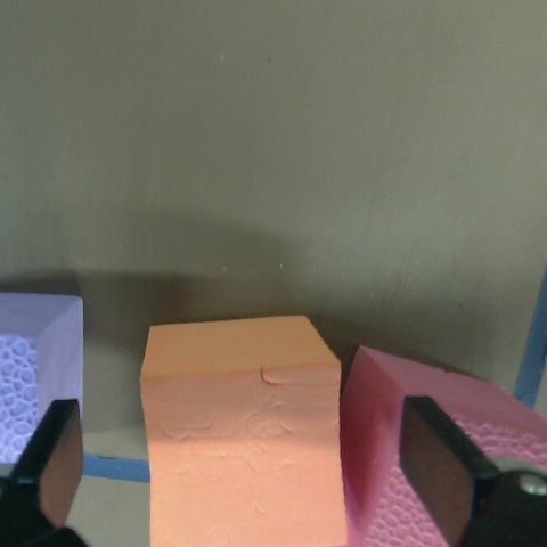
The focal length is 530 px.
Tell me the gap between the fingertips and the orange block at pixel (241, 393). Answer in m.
0.002 m

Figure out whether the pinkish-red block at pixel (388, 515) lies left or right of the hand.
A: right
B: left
A

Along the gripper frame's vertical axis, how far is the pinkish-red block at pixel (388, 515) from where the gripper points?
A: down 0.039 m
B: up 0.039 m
A

